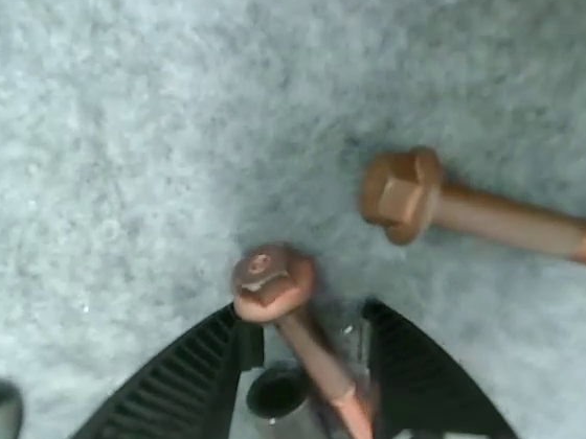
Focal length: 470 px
Input: How far is the spot at pixel (42, 107) away from the spot at pixel (331, 94)? Use centimetres. Return JSON.
Output: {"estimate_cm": 6.1}
Input: I'm trying to tell which is farther from the camera, the spot at pixel (63, 414) or the spot at pixel (331, 94). Return JSON.
Output: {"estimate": "spot at pixel (63, 414)"}
Input: Estimate how far from the lens the spot at pixel (269, 221) is. Use centimetres. Return JSON.
Output: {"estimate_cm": 11.1}
Input: Give me the range from the camera to the spot at pixel (353, 266). Use centimetres. Return JSON.
Output: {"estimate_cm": 11.6}
